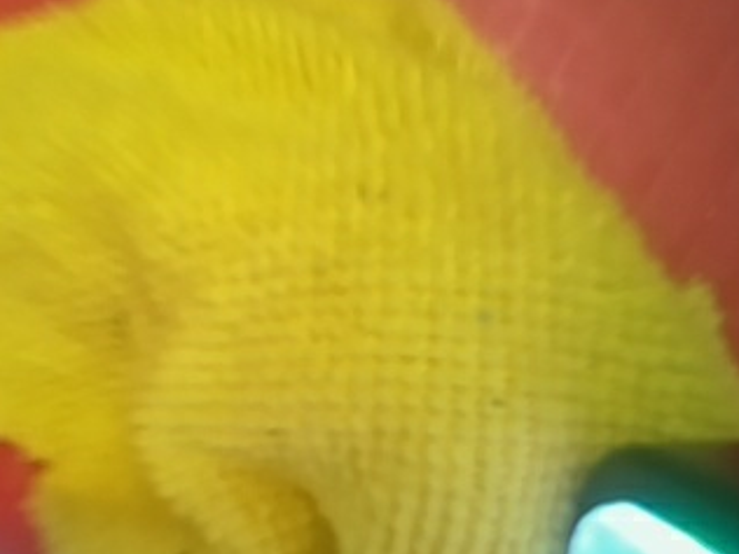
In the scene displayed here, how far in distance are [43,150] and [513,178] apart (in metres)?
0.051

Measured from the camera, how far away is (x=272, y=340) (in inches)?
2.61

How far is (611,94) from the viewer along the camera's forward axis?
0.327 feet

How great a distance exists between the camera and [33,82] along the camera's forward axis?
0.087 metres

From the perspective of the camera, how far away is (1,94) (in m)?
0.088

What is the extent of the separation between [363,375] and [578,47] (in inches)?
2.29

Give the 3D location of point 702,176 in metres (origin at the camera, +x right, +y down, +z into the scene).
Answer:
(0.042, -0.013, 0.100)

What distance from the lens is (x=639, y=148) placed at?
99mm

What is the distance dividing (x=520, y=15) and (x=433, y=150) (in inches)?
1.57

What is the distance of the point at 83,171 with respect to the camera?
80 mm

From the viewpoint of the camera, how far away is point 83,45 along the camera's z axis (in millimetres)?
88

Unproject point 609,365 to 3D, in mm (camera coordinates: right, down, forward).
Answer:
(20, 8, 67)

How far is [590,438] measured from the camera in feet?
0.221

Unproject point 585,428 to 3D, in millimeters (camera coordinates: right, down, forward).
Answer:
(19, 13, 67)

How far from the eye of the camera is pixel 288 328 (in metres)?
0.066

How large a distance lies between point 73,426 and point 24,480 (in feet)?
0.042

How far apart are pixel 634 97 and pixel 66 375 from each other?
78 millimetres
